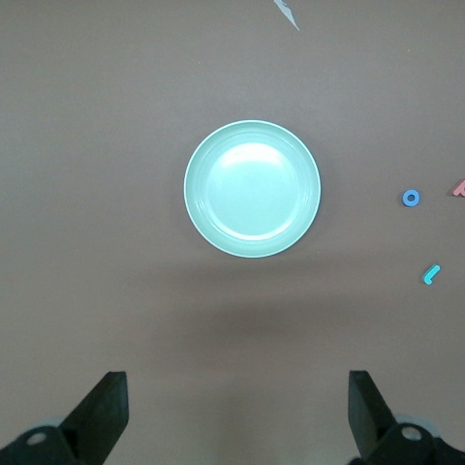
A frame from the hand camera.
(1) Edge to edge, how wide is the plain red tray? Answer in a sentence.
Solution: I can't spot any plain red tray.
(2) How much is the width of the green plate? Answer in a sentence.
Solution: I'd put it at 198 mm.
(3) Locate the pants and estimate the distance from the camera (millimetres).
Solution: I don't see any pants in this image.
